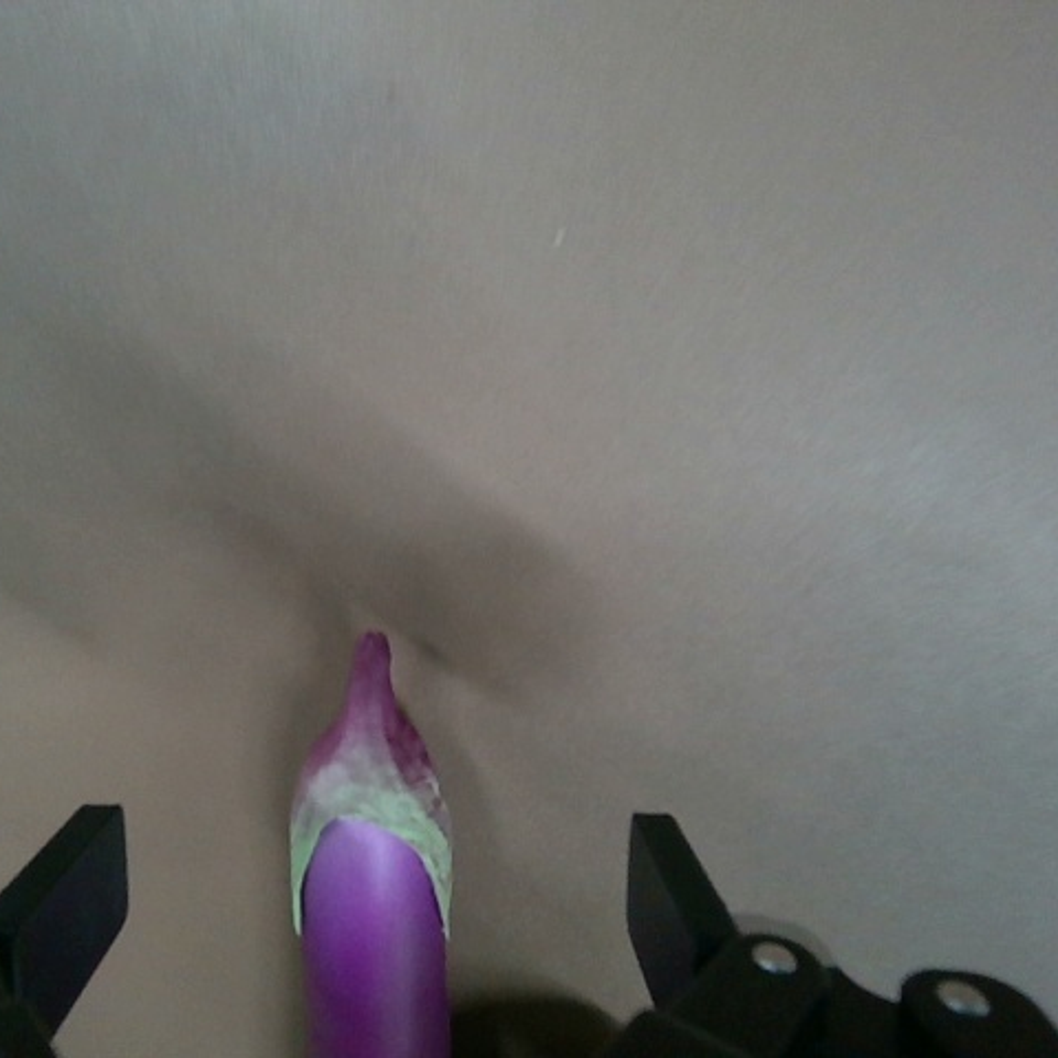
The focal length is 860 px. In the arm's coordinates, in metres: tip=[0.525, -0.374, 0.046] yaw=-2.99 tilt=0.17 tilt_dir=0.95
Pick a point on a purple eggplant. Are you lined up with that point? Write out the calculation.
Purple eggplant: at (373, 904)
Where the gripper would land: (395, 809)
Offset right in the image ≈ -0.005 m
Offset up in the image ≈ -0.020 m
Image right, in the arm's axes = (cos(yaw), sin(yaw)) = (cos(-2.99), sin(-2.99)) = (-0.989, -0.151)
Image up, in the arm's axes = (-sin(yaw), cos(yaw)) = (0.151, -0.989)
Move = offset right × image right + offset up × image up = -0.005 × (-0.989, -0.151) + (-0.020) × (0.151, -0.989) = (0.002, 0.021) m
Target = tip + move = (0.525, -0.374) + (0.002, 0.021) = (0.527, -0.353) m
Distance to move = √(0.002² + 0.021²) = 0.021 m
Lined up (within 0.02 m)? 0.021 ≥ 0.02, so no
